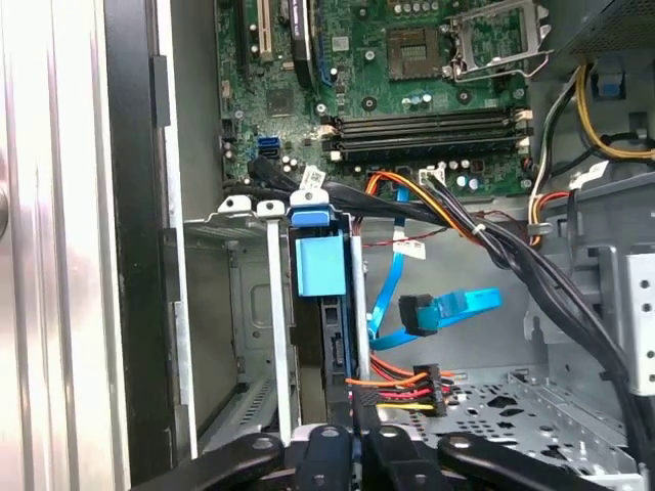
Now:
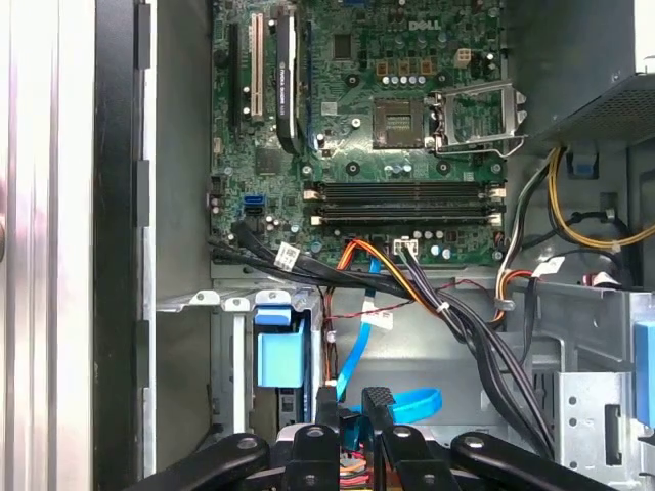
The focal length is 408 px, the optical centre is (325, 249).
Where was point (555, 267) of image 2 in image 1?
[598, 172]
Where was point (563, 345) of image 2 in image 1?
[614, 253]
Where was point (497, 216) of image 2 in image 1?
[525, 138]
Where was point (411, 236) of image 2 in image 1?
[437, 167]
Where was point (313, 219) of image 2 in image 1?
[333, 154]
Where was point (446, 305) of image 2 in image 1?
[482, 226]
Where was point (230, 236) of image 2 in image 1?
[246, 181]
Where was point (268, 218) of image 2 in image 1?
[285, 158]
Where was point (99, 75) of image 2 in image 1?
out of view
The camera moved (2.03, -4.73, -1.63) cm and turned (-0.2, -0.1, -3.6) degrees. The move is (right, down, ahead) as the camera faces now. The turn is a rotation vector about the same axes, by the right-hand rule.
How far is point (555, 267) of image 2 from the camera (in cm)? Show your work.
Match in image 1: (598, 172)
Lens distortion: small
Corrected for the turn = (598, 172) rotated by (0.2, 0.1, 3.6) degrees = (604, 188)
Disparity in y = 188 - 267 = -79 px
Pixels from centre = 188 - 249 = -61 px
Depth = (focal length × move down - pixels from centre × move ahead) / disparity = (408 × (-4.73) - (-61) × (-1.63)) / (-79) = (-1929.84 - 99.43) / (-79) = -2029.27 / (-79) = 25.7 cm
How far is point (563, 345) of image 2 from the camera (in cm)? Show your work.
Match in image 1: (614, 253)
Lens distortion: small
Corrected for the turn = (614, 253) rotated by (0.2, 0.1, 3.6) degrees = (614, 270)
Disparity in y = 270 - 345 = -75 px
Pixels from centre = 270 - 249 = 21 px
Depth = (focal length × move down - pixels from centre × move ahead) / disparity = (408 × (-4.73) - 21 × (-1.63)) / (-75) = (-1929.84 - (-34.23)) / (-75) = -1895.61 / (-75) = 25.3 cm
